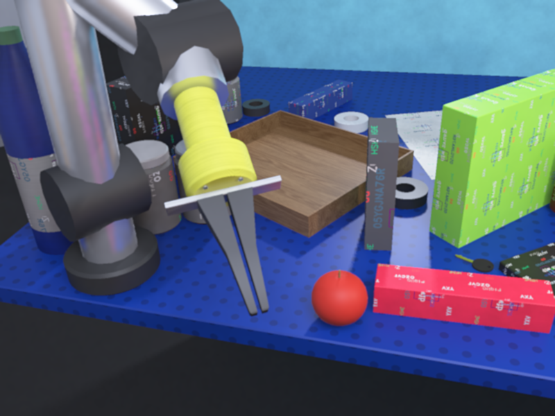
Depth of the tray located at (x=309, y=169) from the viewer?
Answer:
99.4 centimetres.
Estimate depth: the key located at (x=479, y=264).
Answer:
73.6 centimetres.
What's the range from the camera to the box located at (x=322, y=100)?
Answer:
120.3 centimetres.
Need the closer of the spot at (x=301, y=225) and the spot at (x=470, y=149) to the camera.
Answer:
The spot at (x=470, y=149).
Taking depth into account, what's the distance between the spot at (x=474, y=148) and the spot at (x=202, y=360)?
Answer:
141.3 centimetres.
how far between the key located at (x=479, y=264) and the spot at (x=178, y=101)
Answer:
44.3 centimetres.
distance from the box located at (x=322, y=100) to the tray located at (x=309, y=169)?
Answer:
26.9 centimetres.
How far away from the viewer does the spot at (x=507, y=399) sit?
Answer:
168.3 centimetres.
